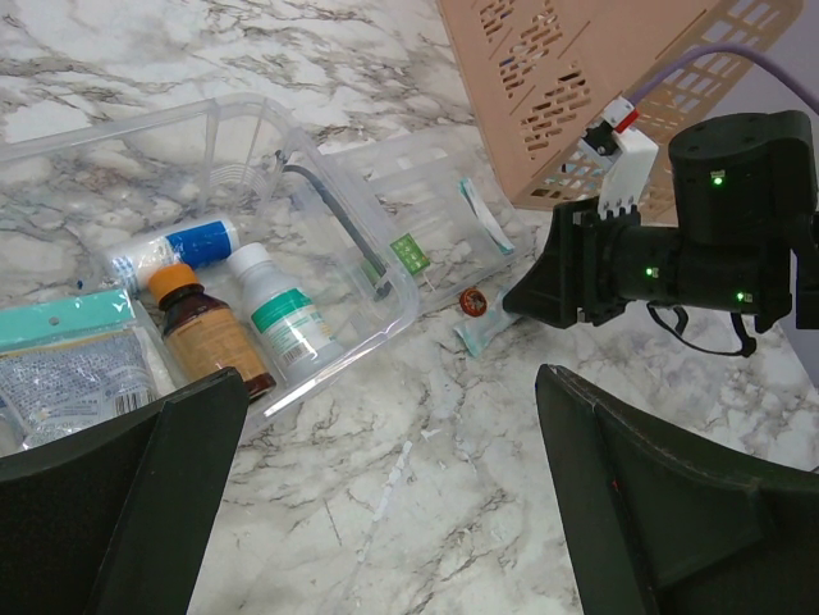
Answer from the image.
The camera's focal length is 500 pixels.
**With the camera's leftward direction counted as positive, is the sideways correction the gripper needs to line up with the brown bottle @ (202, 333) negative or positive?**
Positive

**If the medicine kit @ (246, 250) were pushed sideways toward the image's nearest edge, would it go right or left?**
Left

